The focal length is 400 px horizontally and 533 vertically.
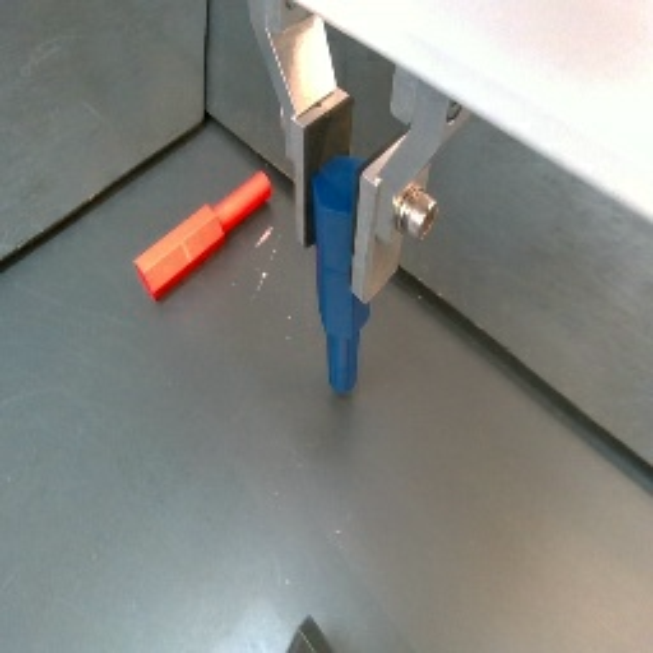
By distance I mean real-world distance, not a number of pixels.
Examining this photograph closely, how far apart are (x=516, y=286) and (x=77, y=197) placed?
0.996ft

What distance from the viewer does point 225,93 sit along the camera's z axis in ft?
1.10

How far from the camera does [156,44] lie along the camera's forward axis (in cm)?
32.3

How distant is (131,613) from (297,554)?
0.244 ft

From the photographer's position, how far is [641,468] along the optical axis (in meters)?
0.19

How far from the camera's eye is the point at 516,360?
0.22 meters

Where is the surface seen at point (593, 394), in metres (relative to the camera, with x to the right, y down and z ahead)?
(0.136, 0.024, 0.197)

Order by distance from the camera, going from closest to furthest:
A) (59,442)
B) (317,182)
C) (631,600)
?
1. (317,182)
2. (631,600)
3. (59,442)

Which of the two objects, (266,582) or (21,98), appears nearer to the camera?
(266,582)

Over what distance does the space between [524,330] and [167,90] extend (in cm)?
30.2

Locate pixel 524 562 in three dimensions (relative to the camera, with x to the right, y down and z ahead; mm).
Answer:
(91, 78, 176)

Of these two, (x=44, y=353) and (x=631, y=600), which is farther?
(x=44, y=353)

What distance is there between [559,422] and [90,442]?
9.77 inches

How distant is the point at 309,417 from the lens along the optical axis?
21.4cm

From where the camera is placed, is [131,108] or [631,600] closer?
[631,600]

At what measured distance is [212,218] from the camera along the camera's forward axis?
0.862 feet

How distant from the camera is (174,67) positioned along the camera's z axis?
33.1 centimetres

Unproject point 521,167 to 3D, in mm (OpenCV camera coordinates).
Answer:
(110, -66, 214)

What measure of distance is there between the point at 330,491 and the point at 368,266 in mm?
100

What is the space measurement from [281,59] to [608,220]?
0.563ft

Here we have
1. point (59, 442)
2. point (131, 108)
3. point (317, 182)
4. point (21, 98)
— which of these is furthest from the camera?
point (131, 108)

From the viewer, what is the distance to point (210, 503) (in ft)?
0.64

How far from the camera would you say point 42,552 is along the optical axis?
186mm
